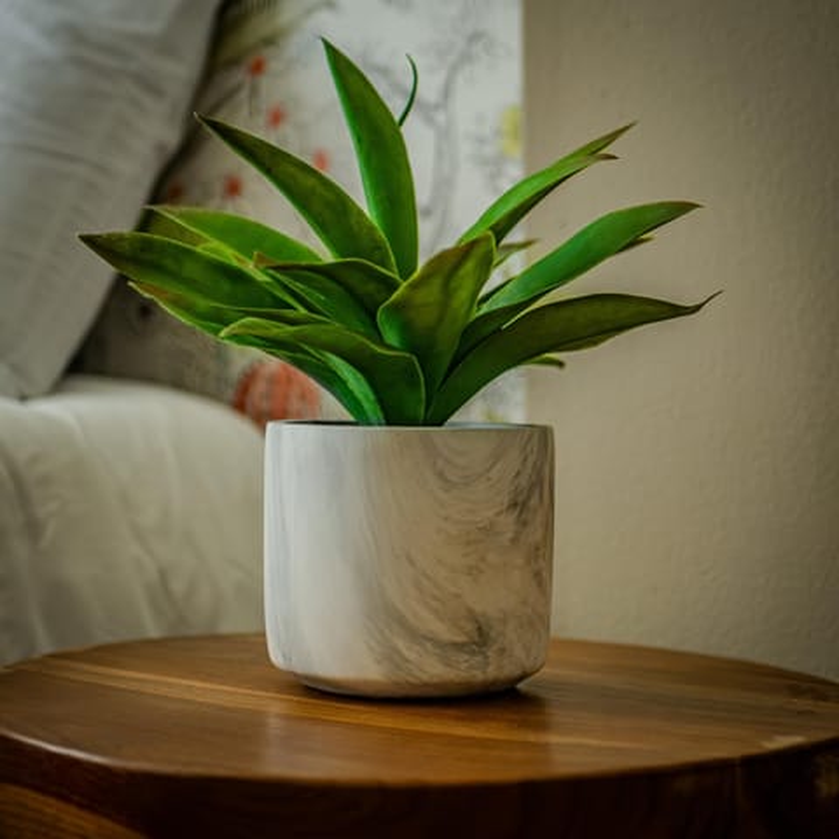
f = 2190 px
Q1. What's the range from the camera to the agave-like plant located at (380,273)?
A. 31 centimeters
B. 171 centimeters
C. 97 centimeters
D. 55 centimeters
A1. C. 97 centimeters

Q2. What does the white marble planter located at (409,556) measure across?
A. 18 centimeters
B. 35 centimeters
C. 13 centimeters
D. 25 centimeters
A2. C. 13 centimeters

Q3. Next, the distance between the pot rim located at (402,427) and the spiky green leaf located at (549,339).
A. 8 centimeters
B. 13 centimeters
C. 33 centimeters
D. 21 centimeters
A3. A. 8 centimeters

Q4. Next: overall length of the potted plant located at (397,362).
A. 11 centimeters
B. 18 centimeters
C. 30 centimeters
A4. C. 30 centimeters

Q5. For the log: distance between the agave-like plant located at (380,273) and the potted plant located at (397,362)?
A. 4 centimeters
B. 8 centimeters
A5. A. 4 centimeters

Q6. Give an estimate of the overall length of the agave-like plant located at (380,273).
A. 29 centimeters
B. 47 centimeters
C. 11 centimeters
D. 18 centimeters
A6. A. 29 centimeters

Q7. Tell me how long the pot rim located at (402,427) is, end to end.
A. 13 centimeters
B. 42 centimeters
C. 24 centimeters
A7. A. 13 centimeters

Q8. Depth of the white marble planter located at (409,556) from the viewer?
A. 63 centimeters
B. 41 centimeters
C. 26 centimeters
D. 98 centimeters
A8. D. 98 centimeters

